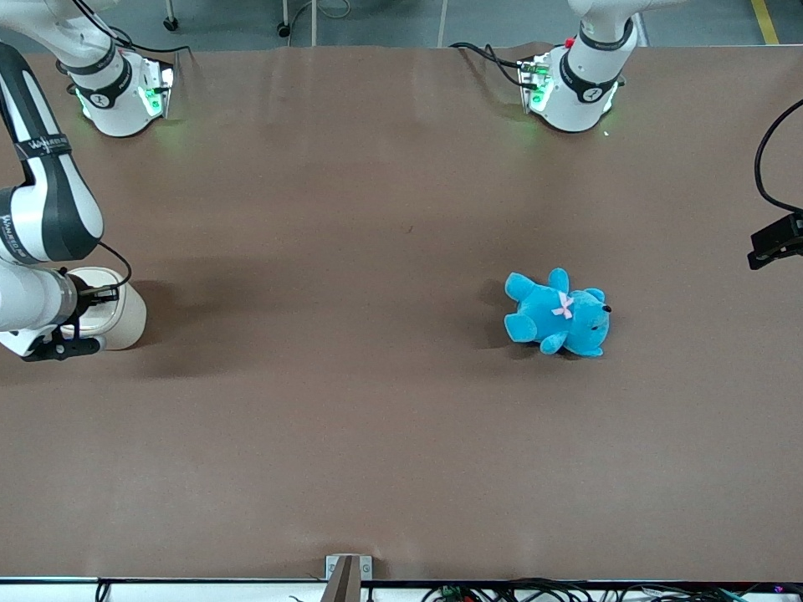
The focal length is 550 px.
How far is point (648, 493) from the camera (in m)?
0.996
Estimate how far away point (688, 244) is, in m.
1.172
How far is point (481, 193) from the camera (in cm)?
122.4
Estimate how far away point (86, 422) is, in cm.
106.5
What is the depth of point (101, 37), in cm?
108.2
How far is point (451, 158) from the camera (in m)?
1.258
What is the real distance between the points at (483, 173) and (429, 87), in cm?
25.9
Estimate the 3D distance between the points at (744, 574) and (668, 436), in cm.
24.7
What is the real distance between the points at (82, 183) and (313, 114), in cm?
72.6
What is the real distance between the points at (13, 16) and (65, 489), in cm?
85.1
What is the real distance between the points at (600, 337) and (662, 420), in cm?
20.5
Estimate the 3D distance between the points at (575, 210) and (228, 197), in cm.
76.6
